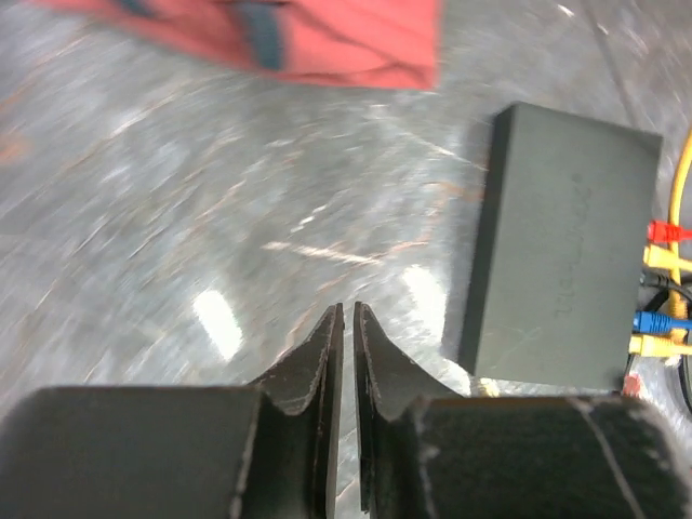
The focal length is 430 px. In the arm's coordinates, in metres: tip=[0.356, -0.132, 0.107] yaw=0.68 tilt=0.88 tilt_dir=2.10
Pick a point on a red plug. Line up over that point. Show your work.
Red plug: pixel (662, 231)
Spot straight below the gripper: (320, 291)
Gap right in the image ≈ 0.222 m
Gap up in the image ≈ 0.034 m
Image right, in the arm's axes = (cos(yaw), sin(yaw)) = (cos(0.68), sin(0.68)) = (0.778, 0.629)
Image up, in the arm's axes = (-sin(yaw), cos(yaw)) = (-0.629, 0.778)
Move = gap right × image right + gap up × image up = 0.222 × (0.778, 0.629) + 0.034 × (-0.629, 0.778) = (0.151, 0.166) m
Goal = tip + move = (0.356, -0.132) + (0.151, 0.166) = (0.507, 0.034) m
Length of the move = √(0.151² + 0.166²) = 0.224 m
Lined up to begin with (within 0.02 m)? 0.224 ≥ 0.02, so no
